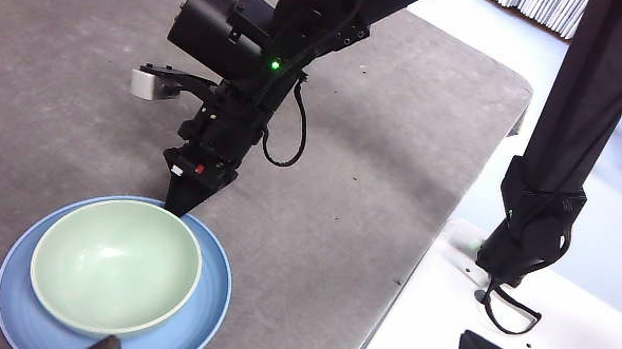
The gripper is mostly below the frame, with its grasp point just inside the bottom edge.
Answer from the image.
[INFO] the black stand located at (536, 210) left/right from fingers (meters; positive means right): 0.244
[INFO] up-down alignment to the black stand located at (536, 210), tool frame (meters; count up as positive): -0.078
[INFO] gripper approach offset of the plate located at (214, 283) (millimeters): 318
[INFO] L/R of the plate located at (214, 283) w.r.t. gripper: left
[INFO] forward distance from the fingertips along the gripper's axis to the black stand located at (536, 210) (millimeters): 355
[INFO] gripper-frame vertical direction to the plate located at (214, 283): down
